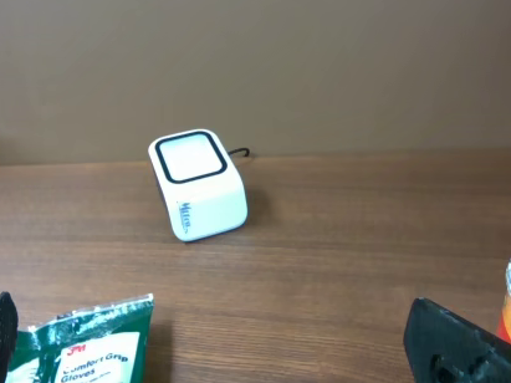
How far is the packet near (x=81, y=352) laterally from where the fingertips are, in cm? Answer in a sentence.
The horizontal offset in the image from the tool tip to the packet near (x=81, y=352) is 9.7 centimetres left.
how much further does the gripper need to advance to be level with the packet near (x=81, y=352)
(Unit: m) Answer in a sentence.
Along the tool axis, the packet near (x=81, y=352) sits beyond the tool tip by 0.141 metres.
